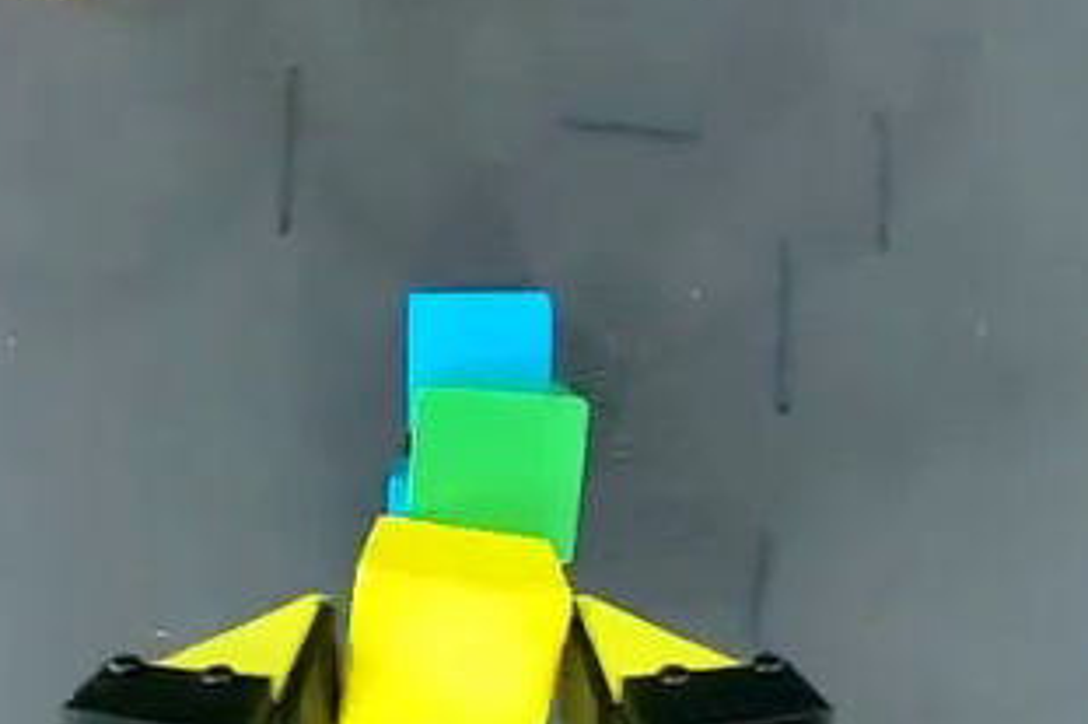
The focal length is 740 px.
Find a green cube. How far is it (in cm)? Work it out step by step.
Position in the image: (495, 449)
Endpoints: (410, 457), (581, 477)
Span in the image = sqrt((581 - 410)^2 + (477 - 457)^2) = 172 px
Physical span: about 2.9 cm
Depth = focal length * physical span / span in the image = 740 * 2.9 / 172 = 12.5 cm
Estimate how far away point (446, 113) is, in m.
0.180
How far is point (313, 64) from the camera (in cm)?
17.8
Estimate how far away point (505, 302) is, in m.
0.152
